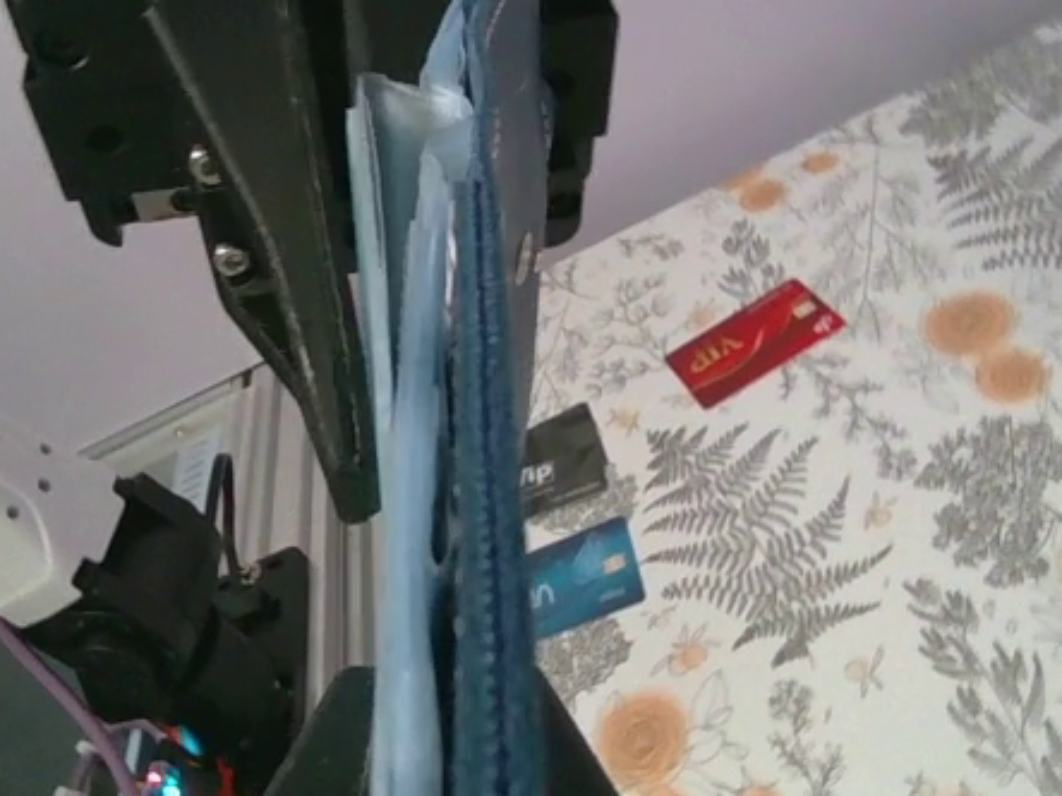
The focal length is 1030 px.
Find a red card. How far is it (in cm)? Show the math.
Pixel: (785, 322)
Opposite edges: (686, 382), (822, 300)
Size in pixels = sqrt((822 - 686)**2 + (382 - 300)**2) = 159 px
Real size ~ 8.4 cm
Distance from the camera = focal length * real size / size in pixels = 1030 * 8.4 / 159 = 54.4 cm
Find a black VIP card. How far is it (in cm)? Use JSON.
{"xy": [566, 451], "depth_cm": 56.4}
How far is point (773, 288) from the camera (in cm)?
57.3
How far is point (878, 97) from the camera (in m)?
0.68
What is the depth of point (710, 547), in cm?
47.5
